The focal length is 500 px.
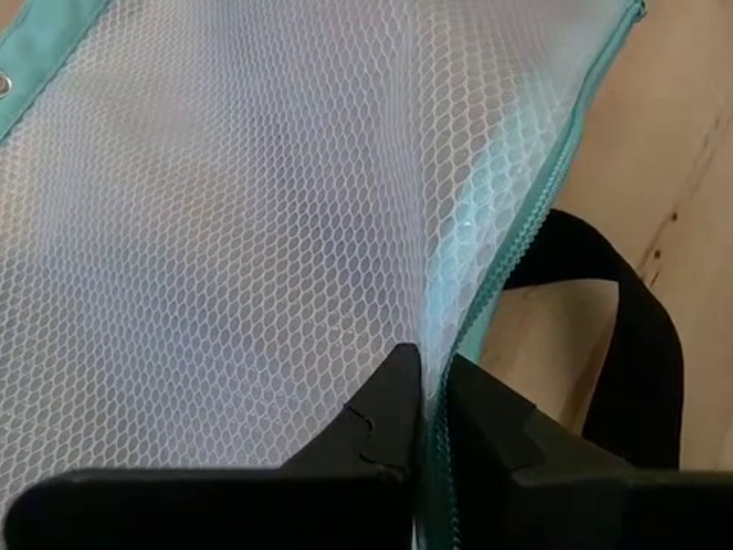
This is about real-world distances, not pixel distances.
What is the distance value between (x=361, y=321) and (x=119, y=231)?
0.11 metres

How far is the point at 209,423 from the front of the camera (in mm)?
180

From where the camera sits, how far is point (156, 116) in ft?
0.71

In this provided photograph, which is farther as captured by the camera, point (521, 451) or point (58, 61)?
point (58, 61)

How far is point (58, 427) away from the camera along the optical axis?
0.607ft

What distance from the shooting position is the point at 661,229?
0.28 metres

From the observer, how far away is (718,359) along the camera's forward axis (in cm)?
27.3

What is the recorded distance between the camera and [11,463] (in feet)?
0.59

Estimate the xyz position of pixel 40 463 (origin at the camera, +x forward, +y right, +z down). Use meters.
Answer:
(0.181, -0.119, 0.069)

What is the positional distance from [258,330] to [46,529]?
151 millimetres

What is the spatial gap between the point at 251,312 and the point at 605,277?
0.611 feet

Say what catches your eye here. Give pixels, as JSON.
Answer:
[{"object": "white honeycomb-mesh pouch", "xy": [193, 229]}]

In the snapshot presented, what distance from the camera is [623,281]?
0.25 m

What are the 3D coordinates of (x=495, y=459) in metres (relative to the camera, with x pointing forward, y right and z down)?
(0.062, 0.016, 0.023)

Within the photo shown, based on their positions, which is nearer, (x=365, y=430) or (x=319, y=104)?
(x=365, y=430)

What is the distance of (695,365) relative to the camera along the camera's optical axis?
10.60 inches

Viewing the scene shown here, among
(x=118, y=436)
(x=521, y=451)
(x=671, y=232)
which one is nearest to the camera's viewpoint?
(x=521, y=451)

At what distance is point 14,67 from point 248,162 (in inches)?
4.24
